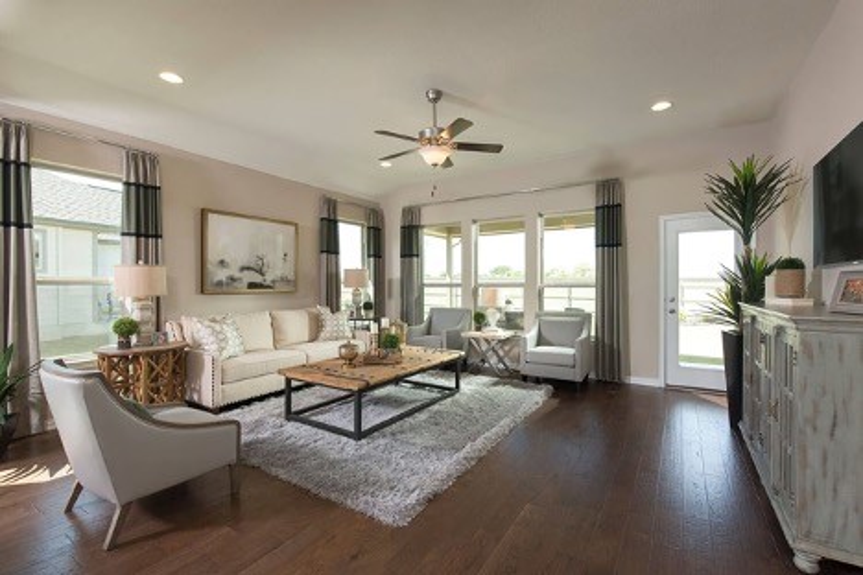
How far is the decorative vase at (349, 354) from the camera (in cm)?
374.5
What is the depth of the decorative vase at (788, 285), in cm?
250.6
